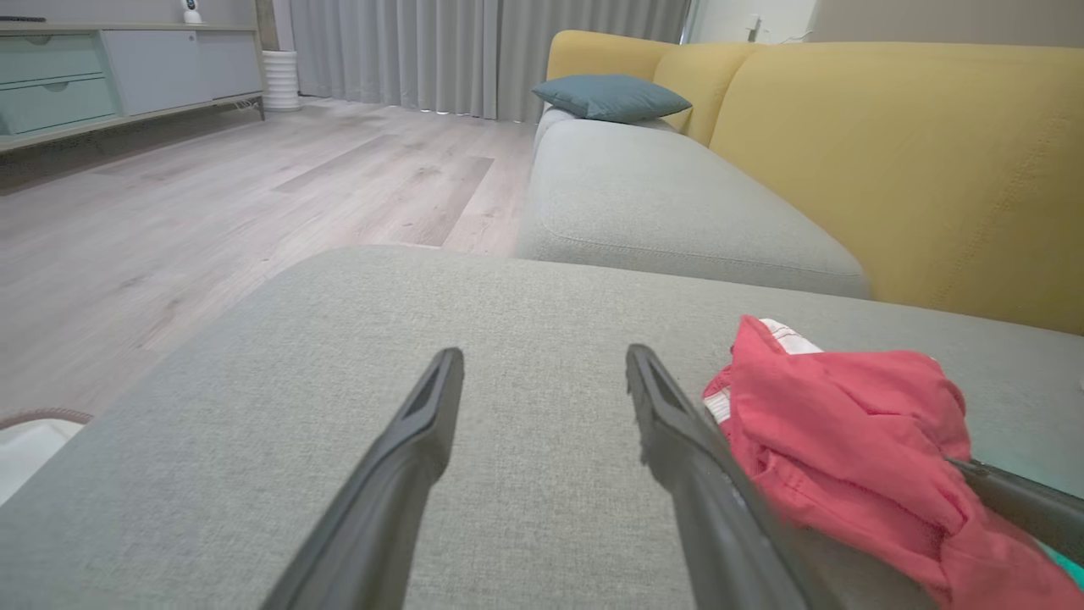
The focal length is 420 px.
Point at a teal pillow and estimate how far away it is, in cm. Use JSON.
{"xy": [619, 98], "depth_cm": 153.4}
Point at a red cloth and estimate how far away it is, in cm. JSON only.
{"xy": [844, 426], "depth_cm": 17.6}
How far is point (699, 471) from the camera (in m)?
0.070
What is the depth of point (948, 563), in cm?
15.4
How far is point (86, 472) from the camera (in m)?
0.203
